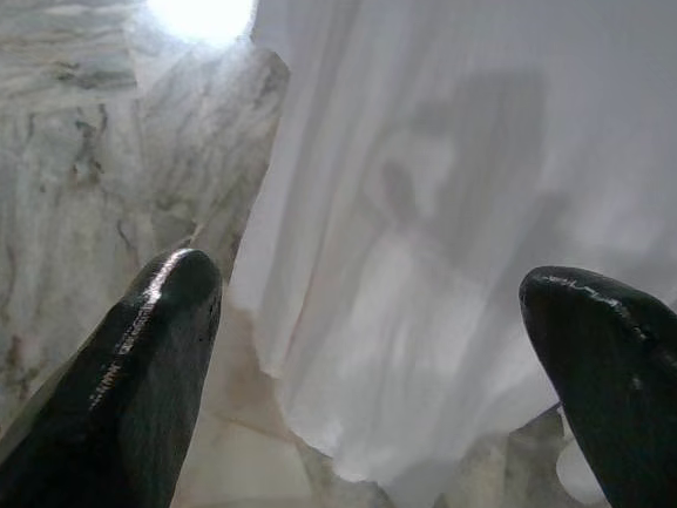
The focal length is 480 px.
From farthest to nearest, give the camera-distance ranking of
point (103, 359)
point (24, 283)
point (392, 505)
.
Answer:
point (24, 283), point (392, 505), point (103, 359)

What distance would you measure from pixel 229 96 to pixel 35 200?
45.6cm

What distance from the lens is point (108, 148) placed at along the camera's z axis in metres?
0.97

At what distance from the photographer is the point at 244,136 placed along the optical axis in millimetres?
1026

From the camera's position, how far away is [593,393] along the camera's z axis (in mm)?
80

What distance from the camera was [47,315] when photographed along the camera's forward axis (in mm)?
777

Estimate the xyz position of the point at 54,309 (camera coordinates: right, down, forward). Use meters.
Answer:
(-0.466, 0.090, 0.784)

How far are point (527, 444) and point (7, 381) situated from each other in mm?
791

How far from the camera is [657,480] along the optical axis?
0.216 ft

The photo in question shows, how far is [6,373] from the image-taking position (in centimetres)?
72.0

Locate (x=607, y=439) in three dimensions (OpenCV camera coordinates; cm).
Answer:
(4.3, 3.0, 7.6)

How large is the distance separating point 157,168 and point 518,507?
2.835 ft

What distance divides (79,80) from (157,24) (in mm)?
275

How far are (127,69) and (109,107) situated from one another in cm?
13.4

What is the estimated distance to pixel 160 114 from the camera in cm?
103.7

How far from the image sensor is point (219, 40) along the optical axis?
1206mm

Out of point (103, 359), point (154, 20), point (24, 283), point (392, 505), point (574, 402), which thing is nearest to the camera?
point (103, 359)

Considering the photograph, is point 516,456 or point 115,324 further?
point 516,456

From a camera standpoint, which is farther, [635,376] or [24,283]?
[24,283]

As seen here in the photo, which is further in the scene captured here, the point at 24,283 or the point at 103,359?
the point at 24,283

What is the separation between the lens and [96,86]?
3.494 ft

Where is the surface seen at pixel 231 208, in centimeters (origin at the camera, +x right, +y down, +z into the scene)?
(-20.6, -8.8, 92.0)

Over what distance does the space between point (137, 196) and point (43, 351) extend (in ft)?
1.05
